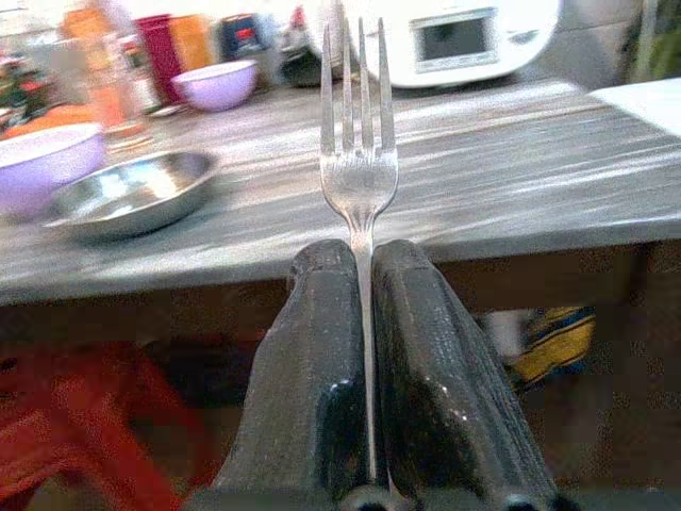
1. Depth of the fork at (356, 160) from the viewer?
0.122m
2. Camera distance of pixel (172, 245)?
0.322m
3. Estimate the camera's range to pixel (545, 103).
0.478m
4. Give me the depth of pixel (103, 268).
0.308m
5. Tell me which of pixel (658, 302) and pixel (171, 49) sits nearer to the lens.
Pixel (658, 302)
